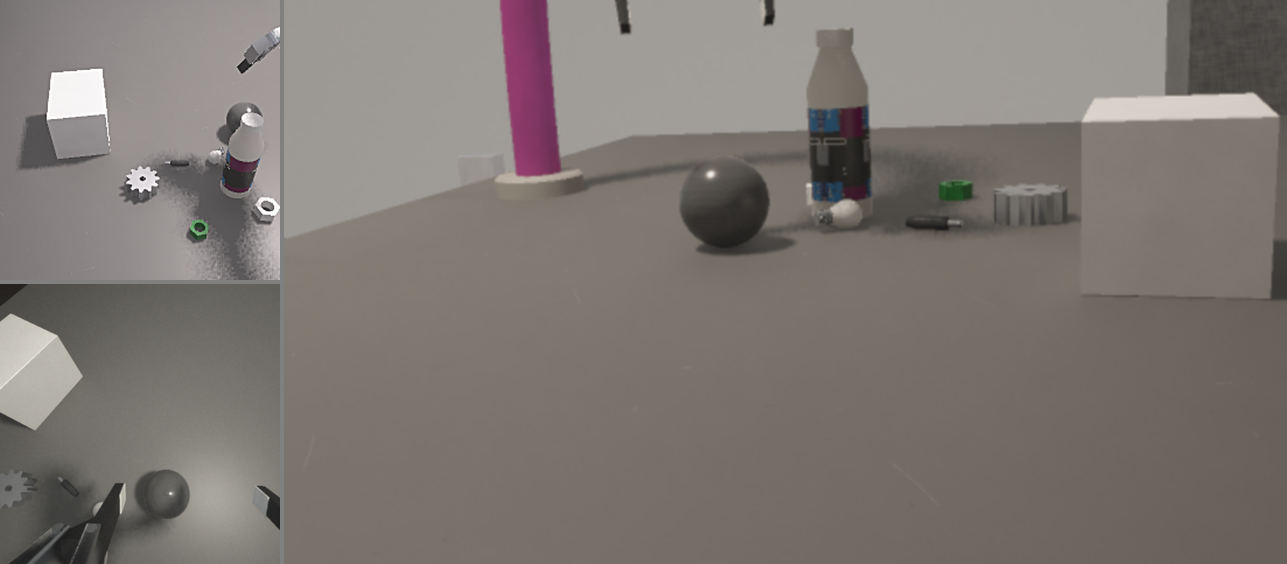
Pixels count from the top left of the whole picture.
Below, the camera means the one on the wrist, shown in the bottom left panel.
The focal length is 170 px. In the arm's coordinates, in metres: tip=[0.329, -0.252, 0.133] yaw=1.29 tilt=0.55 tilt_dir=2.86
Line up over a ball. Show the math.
Ball: pixel (166, 494)
Going straight down, the gripper lands at: (175, 493)
Offset right in the image ≈ -0.011 m
Offset up in the image ≈ -0.001 m
Image right, in the arm's axes = (cos(yaw), sin(yaw)) = (cos(1.29), sin(1.29)) = (0.277, 0.961)
Image up, in the arm's axes = (-sin(yaw), cos(yaw)) = (-0.961, 0.277)
Move = offset right × image right + offset up × image up = -0.011 × (0.277, 0.961) + (-0.001) × (-0.961, 0.277) = (-0.002, -0.011) m
Goal = tip + move = (0.329, -0.252) + (-0.002, -0.011) = (0.327, -0.263) m
Length of the move = √((-0.002)² + (-0.011)²) = 0.011 m
Already lined up (within 0.02 m)? 0.011 < 0.02, so yes
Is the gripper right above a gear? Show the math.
Gear: pixel (17, 492)
Going straight down, the gripper lands at: (175, 493)
Offset right in the image ≈ -0.229 m
Offset up in the image ≈ -0.001 m
Image right, in the arm's axes = (cos(yaw), sin(yaw)) = (cos(1.29), sin(1.29)) = (0.277, 0.961)
Image up, in the arm's axes = (-sin(yaw), cos(yaw)) = (-0.961, 0.277)
Move = offset right × image right + offset up × image up = -0.229 × (0.277, 0.961) + (-0.001) × (-0.961, 0.277) = (-0.062, -0.220) m
Goal = tip + move = (0.329, -0.252) + (-0.062, -0.220) = (0.267, -0.472) m
Length of the move = √((-0.062)² + (-0.220)²) = 0.229 m
Lined up (within 0.02 m)? 0.229 ≥ 0.02, so no
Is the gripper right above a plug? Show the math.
Plug: pixel (68, 486)
Going straight down, the gripper lands at: (175, 493)
Offset right in the image ≈ -0.162 m
Offset up in the image ≈ 0.007 m
Image right, in the arm's axes = (cos(yaw), sin(yaw)) = (cos(1.29), sin(1.29)) = (0.277, 0.961)
Image up, in the arm's axes = (-sin(yaw), cos(yaw)) = (-0.961, 0.277)
Move = offset right × image right + offset up × image up = -0.162 × (0.277, 0.961) + 0.007 × (-0.961, 0.277) = (-0.052, -0.154) m
Goal = tip + move = (0.329, -0.252) + (-0.052, -0.154) = (0.277, -0.406) m
Length of the move = √((-0.052)² + (-0.154)²) = 0.163 m
Lined up (within 0.02 m)? 0.163 ≥ 0.02, so no
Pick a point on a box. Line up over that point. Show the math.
Box: pixel (15, 370)
Going straight down, the gripper lands at: (175, 493)
Offset right in the image ≈ -0.223 m
Offset up in the image ≈ 0.157 m
Image right, in the arm's axes = (cos(yaw), sin(yaw)) = (cos(1.29), sin(1.29)) = (0.277, 0.961)
Image up, in the arm's axes = (-sin(yaw), cos(yaw)) = (-0.961, 0.277)
Move = offset right × image right + offset up × image up = -0.223 × (0.277, 0.961) + 0.157 × (-0.961, 0.277) = (-0.213, -0.171) m
Goal = tip + move = (0.329, -0.252) + (-0.213, -0.171) = (0.116, -0.423) m
Length of the move = √((-0.213)² + (-0.171)²) = 0.273 m
Already lined up (within 0.02 m)? 0.273 ≥ 0.02, so no
